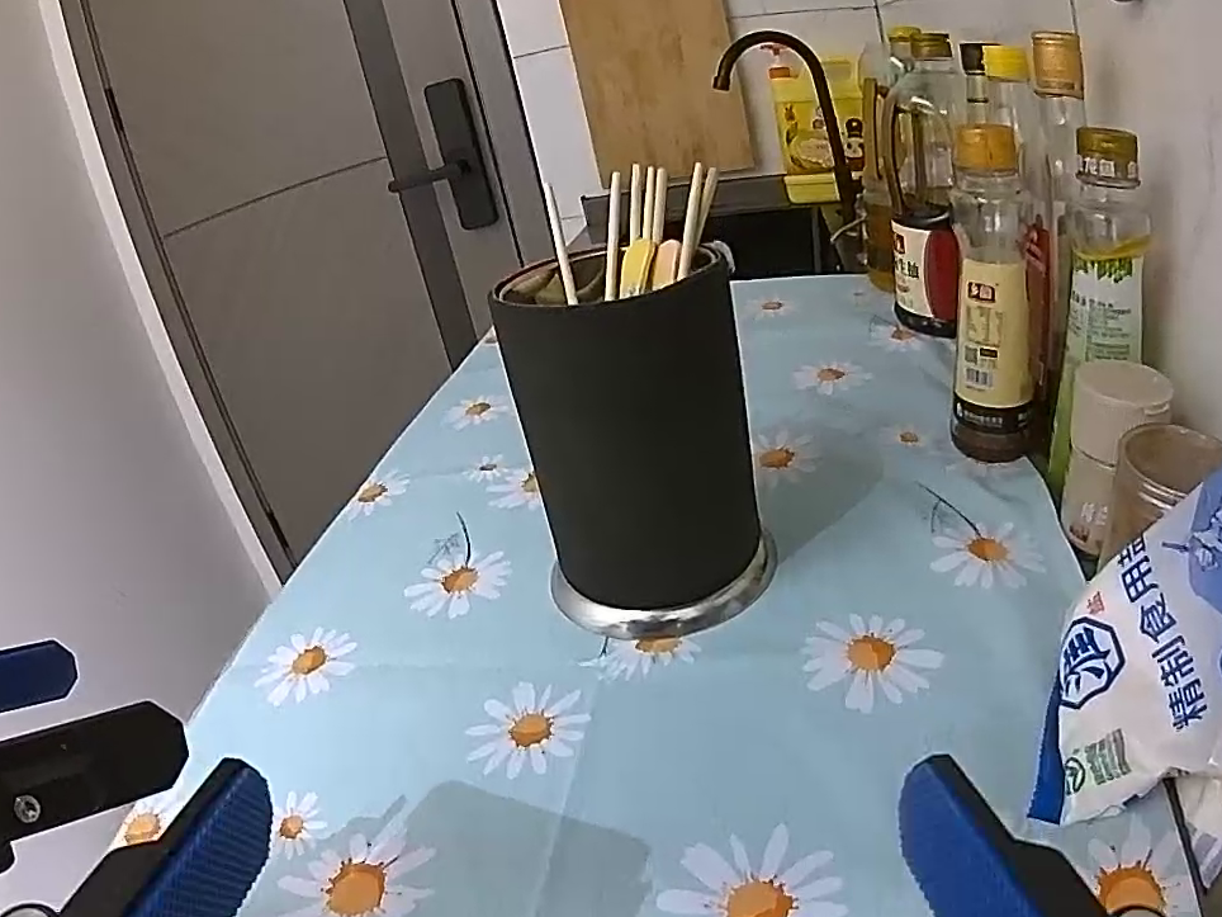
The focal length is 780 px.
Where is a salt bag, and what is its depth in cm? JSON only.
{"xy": [1212, 623], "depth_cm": 20.9}
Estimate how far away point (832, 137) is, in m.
0.956
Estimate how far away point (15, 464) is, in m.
1.227
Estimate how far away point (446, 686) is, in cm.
37.6
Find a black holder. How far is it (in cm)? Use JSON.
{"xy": [628, 395], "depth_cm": 31.3}
